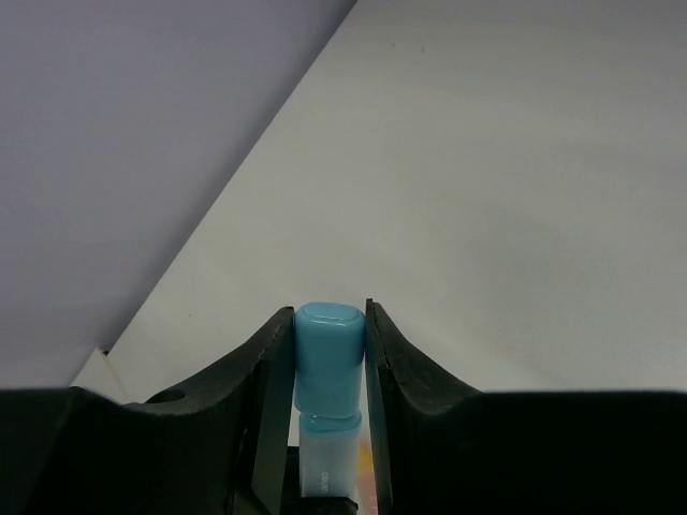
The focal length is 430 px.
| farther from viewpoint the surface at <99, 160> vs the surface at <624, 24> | the surface at <99, 160> |
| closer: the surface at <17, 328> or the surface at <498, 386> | the surface at <498, 386> |
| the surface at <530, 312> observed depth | 312 millimeters |
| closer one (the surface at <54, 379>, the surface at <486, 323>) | the surface at <486, 323> |
